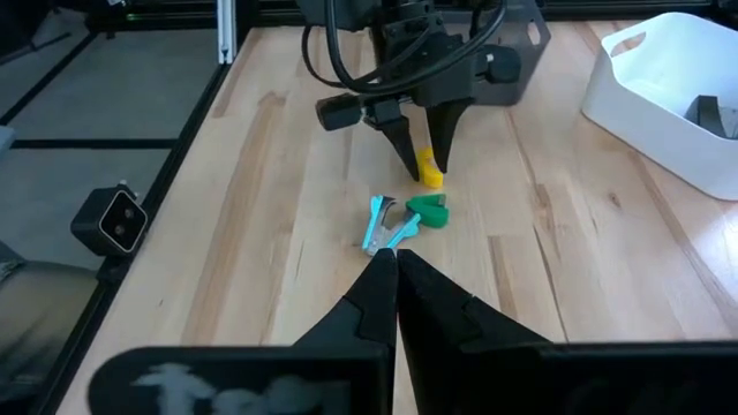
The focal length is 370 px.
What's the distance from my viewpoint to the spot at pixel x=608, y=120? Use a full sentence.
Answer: The range from the camera to the spot at pixel x=608, y=120 is 411 mm.
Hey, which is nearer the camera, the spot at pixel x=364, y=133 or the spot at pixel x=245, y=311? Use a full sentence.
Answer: Of the spot at pixel x=364, y=133 and the spot at pixel x=245, y=311, the camera is closer to the spot at pixel x=245, y=311.
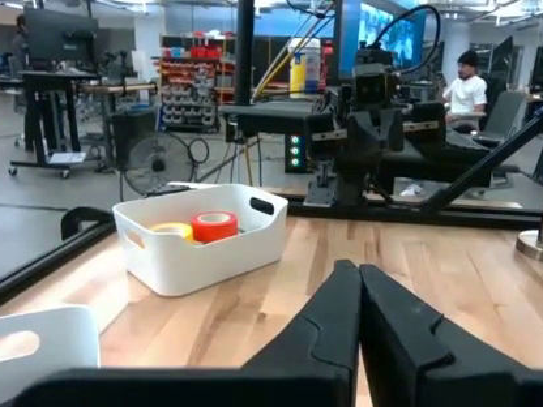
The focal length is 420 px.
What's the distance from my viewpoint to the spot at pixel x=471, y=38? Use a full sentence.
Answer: The range from the camera to the spot at pixel x=471, y=38 is 3833 mm.
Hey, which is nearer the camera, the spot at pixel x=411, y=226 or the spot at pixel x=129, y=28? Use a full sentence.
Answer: Of the spot at pixel x=411, y=226 and the spot at pixel x=129, y=28, the camera is closer to the spot at pixel x=411, y=226.
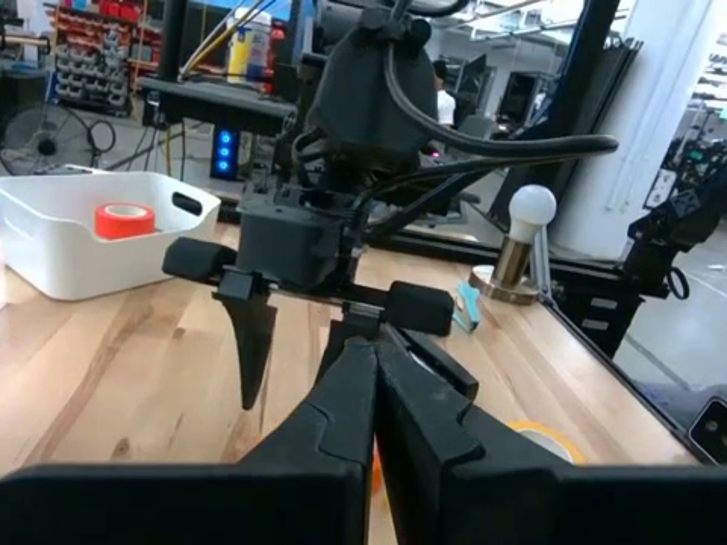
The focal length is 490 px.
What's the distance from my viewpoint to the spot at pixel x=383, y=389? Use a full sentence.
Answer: The range from the camera to the spot at pixel x=383, y=389 is 87 mm.
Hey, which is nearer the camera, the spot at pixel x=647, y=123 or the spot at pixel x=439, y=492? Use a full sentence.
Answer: Of the spot at pixel x=647, y=123 and the spot at pixel x=439, y=492, the camera is closer to the spot at pixel x=439, y=492.
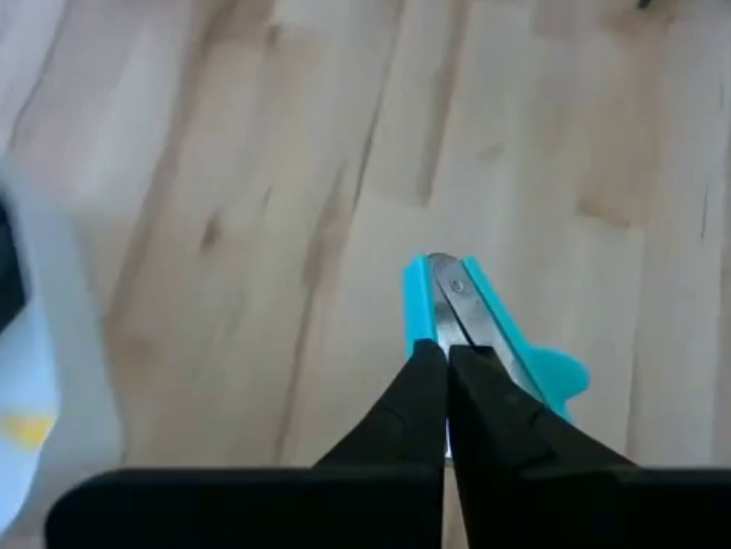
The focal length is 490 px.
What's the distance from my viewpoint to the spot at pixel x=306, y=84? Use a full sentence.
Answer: The range from the camera to the spot at pixel x=306, y=84 is 367 mm.
